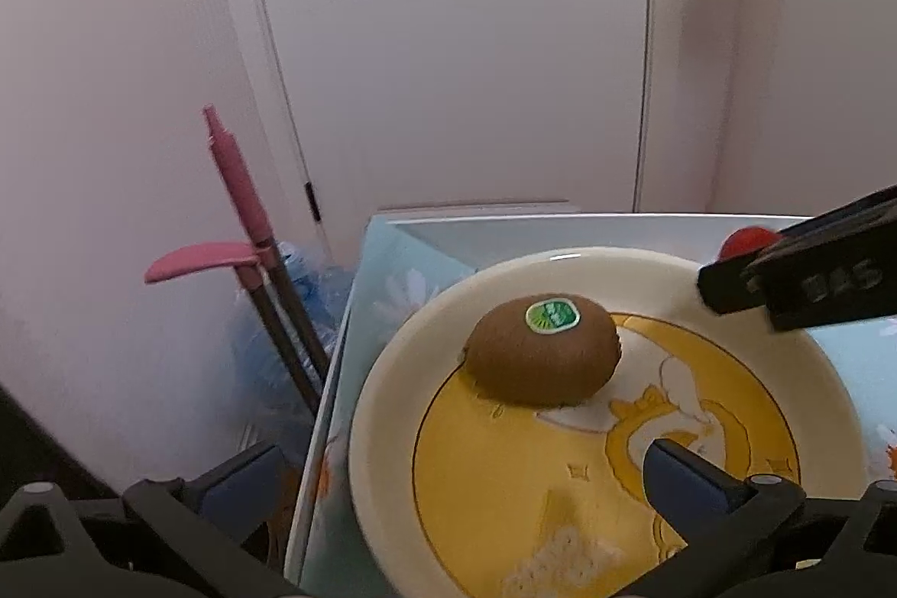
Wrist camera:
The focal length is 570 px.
Query: is the brown kiwi at (540, 366) over 8 centimetres wide
Write 1 for yes and 0 for no.
Result: 0
Query: In the actual world, the cream plate at (480, 503) is how far from the brown kiwi at (540, 366)? Report lengths in centimeters. Number only.
Result: 5.9
